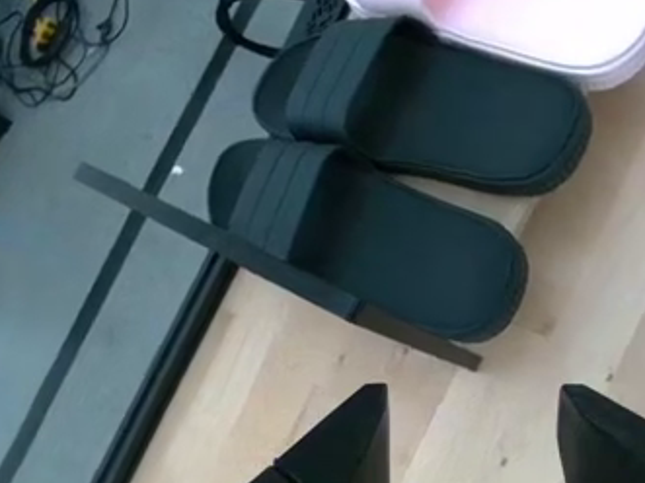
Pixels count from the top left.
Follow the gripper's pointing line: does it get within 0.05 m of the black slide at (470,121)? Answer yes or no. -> Yes
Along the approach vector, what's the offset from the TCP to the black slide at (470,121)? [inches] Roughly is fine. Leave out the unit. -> 12
